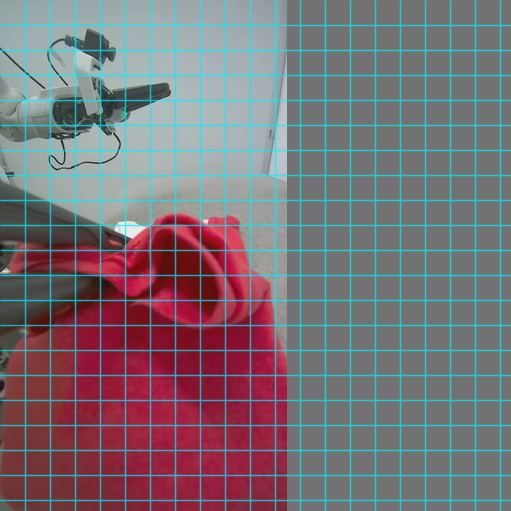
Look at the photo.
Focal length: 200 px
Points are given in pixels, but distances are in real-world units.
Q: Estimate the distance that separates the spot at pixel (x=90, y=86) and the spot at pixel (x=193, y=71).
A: In the real scene, the spot at pixel (x=90, y=86) and the spot at pixel (x=193, y=71) are separated by 63.7 centimeters, point to point.
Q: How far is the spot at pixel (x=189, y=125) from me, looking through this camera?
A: In this image, the depth of the spot at pixel (x=189, y=125) is roughly 78.5 centimeters.
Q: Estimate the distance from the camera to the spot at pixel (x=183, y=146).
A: The spot at pixel (x=183, y=146) is at a depth of 82.1 centimeters.
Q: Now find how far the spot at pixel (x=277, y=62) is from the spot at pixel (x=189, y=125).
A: The vector from the spot at pixel (x=189, y=125) to the spot at pixel (x=277, y=62) has a length of 41.0 centimeters.
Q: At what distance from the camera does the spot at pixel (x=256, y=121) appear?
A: In this image, the depth of the spot at pixel (x=256, y=121) is roughly 82.8 centimeters.
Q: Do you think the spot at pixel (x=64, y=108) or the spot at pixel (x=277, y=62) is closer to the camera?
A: Measured from the camera, the closer of the spot at pixel (x=64, y=108) and the spot at pixel (x=277, y=62) is the spot at pixel (x=64, y=108).
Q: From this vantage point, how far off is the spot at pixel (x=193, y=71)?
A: From where the picture was taken, the spot at pixel (x=193, y=71) is about 68.7 centimeters away.
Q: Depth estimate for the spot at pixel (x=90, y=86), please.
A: The distance between the lens and the spot at pixel (x=90, y=86) is 28.4 centimeters.
